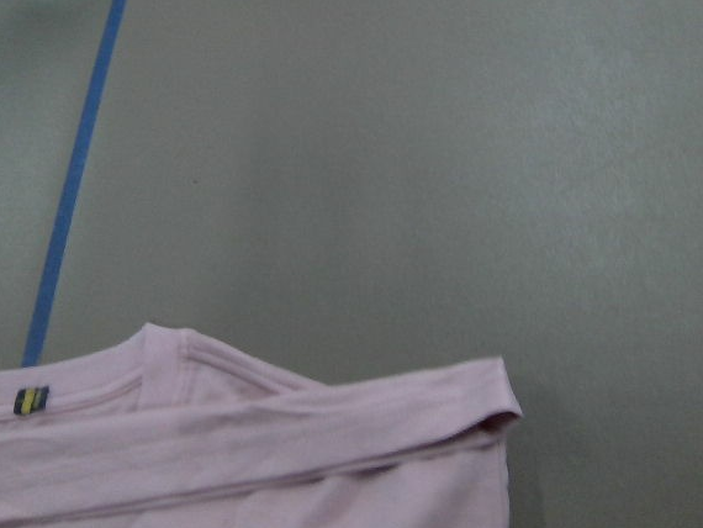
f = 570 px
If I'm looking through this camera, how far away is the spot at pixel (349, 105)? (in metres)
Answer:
approx. 0.291 m
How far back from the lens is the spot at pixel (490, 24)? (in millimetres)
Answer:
approx. 290 mm
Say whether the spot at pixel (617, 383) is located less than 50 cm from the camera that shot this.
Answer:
yes
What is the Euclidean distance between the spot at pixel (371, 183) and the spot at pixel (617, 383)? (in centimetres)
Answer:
approx. 13.7 cm
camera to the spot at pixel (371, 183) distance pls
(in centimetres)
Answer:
approx. 27.3 cm
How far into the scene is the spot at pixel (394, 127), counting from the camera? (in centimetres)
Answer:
approx. 28.1 cm
